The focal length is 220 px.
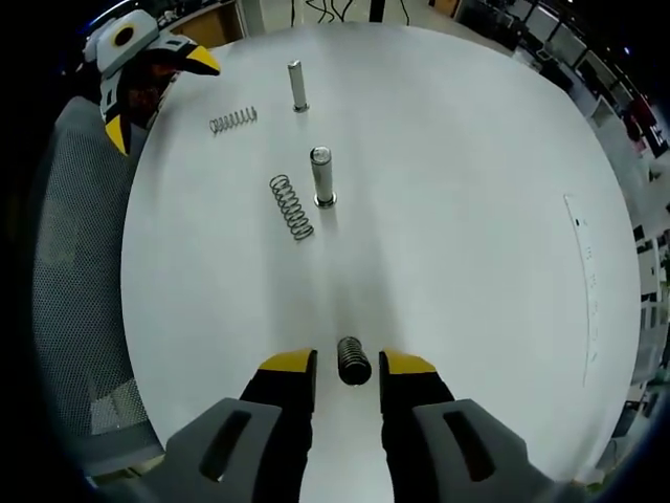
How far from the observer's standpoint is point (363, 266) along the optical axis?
6.24 inches

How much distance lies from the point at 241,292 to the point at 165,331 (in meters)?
0.091

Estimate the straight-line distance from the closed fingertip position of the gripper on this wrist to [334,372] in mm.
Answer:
29

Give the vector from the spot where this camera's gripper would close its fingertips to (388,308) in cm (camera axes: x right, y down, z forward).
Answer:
(2.9, -2.4, 2.7)

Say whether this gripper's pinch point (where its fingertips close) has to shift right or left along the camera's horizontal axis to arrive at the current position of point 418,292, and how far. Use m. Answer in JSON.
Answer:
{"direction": "right", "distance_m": 0.051}

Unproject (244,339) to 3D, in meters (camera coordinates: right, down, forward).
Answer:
(-0.073, 0.061, 0.145)

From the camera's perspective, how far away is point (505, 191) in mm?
178

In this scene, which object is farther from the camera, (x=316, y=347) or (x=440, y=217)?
(x=440, y=217)

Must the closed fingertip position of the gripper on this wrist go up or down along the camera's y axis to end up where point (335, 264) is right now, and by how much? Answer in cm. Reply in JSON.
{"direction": "up", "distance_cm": 5.6}

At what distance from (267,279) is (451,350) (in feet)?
0.495

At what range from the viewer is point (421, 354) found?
0.480 feet

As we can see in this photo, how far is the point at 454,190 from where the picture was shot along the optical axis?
0.174 metres

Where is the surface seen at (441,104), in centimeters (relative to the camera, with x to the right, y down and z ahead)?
(11.7, -18.1, 20.0)

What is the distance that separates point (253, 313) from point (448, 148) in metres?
0.229

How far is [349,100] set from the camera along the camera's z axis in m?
0.194

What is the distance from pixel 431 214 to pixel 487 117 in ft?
0.622

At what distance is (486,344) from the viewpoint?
0.485ft

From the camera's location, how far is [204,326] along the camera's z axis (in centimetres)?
14.5

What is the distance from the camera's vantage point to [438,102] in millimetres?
200

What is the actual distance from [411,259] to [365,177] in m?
0.075

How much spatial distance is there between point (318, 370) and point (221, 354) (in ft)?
0.254

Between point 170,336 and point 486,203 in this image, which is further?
point 486,203

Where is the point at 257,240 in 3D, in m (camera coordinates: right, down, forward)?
(-0.066, -0.012, 0.160)

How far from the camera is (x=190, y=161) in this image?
0.577 ft
